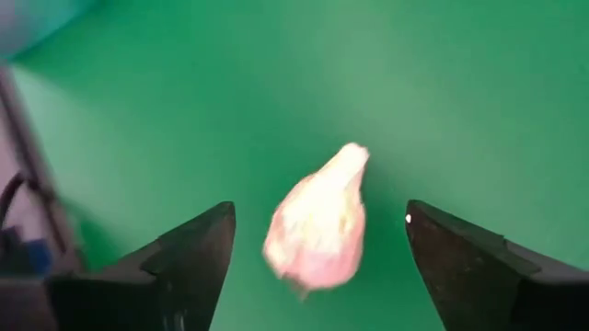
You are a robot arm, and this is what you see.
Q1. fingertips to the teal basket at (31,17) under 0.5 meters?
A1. yes

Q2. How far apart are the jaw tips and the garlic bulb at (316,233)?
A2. about 0.014 meters

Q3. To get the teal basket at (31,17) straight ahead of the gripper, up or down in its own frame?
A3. up

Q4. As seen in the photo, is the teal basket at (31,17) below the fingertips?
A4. no

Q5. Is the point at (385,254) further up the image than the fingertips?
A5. no

